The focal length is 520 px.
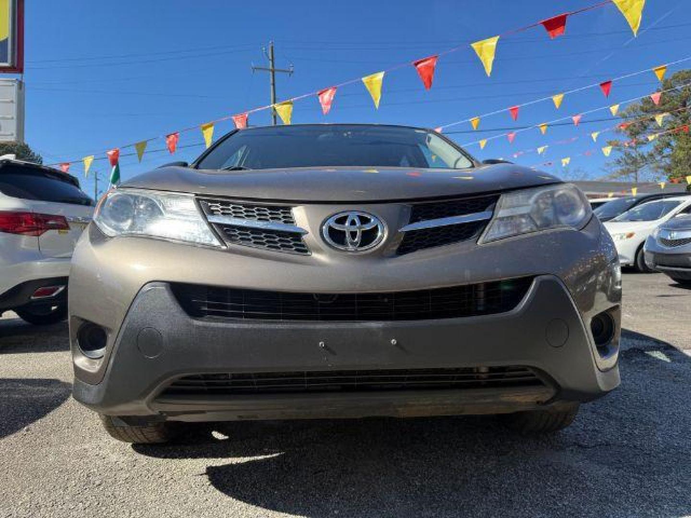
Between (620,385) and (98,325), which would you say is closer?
(98,325)

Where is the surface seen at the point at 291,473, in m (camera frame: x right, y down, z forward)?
(-0.21, 0.84, 2.06)

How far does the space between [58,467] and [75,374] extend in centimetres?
66

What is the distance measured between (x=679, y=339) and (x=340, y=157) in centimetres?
331

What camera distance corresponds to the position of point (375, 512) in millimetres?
1773

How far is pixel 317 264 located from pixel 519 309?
65 centimetres

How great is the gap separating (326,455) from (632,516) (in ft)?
3.71

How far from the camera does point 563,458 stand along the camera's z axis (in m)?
2.16

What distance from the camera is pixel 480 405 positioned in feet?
5.57

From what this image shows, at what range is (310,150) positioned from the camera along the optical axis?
2.87 m

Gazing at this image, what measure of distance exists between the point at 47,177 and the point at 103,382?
364 centimetres

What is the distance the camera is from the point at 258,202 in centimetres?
175

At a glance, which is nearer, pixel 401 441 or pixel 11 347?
pixel 401 441

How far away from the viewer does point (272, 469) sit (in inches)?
82.4

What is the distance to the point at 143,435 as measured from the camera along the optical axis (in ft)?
7.09

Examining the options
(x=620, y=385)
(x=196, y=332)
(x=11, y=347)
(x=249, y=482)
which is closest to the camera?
(x=196, y=332)

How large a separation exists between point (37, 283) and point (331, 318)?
3.43m

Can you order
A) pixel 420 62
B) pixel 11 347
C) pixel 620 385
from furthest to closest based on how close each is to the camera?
pixel 420 62 → pixel 11 347 → pixel 620 385

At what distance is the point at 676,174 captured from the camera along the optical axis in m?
37.1

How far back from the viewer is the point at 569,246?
1.76 meters

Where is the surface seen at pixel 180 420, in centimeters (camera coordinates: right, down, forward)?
(-55, 54, 174)

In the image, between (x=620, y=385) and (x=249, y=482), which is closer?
(x=249, y=482)

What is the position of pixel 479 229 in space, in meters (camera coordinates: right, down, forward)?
(0.45, -0.10, 1.75)
